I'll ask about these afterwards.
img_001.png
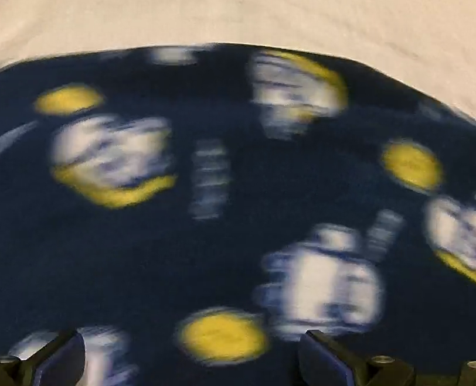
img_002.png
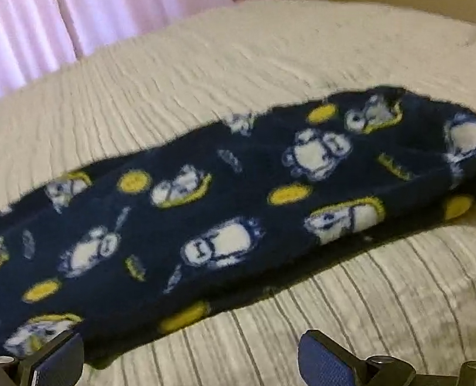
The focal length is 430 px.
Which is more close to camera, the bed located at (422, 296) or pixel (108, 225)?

bed located at (422, 296)

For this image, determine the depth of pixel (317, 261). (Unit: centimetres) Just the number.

26.1

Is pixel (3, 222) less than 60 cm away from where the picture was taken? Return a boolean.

True

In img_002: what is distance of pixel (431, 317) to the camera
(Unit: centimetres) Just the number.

22.1

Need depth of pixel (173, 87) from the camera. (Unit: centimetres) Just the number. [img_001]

22.7

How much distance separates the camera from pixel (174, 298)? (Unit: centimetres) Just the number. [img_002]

24.7

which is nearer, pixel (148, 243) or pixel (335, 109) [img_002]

pixel (148, 243)

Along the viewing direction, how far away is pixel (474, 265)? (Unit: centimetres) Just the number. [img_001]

19.3

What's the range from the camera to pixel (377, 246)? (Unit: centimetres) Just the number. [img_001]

19.0

